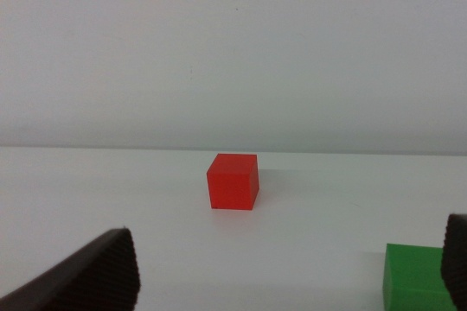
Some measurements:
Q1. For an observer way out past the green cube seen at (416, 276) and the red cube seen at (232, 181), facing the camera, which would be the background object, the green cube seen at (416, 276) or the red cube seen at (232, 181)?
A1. The green cube.

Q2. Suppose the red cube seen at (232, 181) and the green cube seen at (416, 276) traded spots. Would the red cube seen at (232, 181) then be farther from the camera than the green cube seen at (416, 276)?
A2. No.

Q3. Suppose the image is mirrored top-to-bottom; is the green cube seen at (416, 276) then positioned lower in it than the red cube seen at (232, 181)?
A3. No.

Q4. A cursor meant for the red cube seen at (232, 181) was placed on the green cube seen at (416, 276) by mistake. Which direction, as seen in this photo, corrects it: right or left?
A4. Left.

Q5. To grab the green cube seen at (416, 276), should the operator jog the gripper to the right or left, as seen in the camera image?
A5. Right.

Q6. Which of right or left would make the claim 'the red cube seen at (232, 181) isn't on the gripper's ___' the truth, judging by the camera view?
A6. Right.

